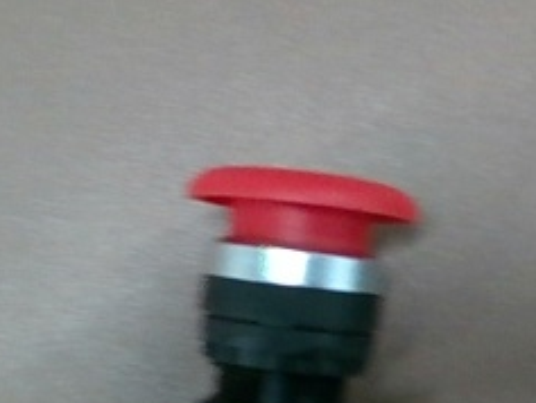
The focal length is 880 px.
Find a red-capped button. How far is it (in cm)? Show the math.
Pixel: (288, 209)
Edge pixels: (196, 197), (409, 223)
Apparent size = sqrt((409 - 196)**2 + (223 - 197)**2) = 215 px
Actual size ~ 3.4 cm
Depth = focal length * actual size / apparent size = 880 * 3.4 / 215 = 13.9 cm
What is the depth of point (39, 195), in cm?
16.9
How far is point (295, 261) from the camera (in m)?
0.13
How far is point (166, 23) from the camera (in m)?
0.17
